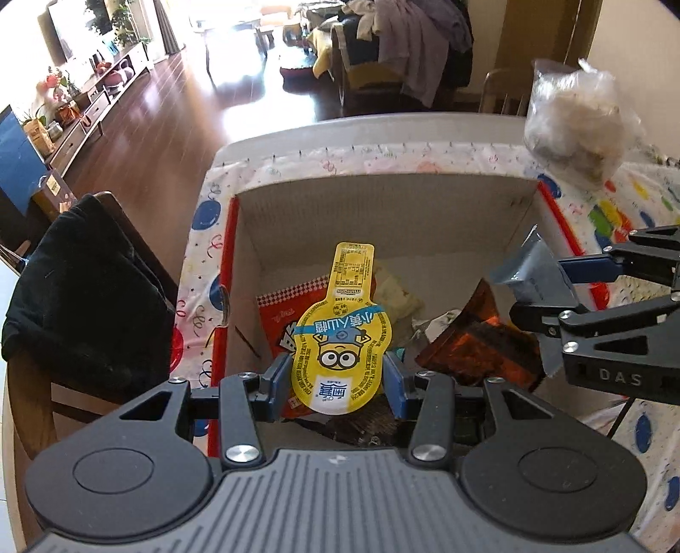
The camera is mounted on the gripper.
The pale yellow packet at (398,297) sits 0.265 m from the camera.
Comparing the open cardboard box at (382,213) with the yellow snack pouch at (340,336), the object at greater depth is the open cardboard box.
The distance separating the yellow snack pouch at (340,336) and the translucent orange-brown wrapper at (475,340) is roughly 0.115 m.
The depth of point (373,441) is 0.205 m.
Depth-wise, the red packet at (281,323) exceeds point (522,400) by 0.170 m.
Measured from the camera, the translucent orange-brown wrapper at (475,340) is 0.218 m away.
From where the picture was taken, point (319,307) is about 0.178 m away.
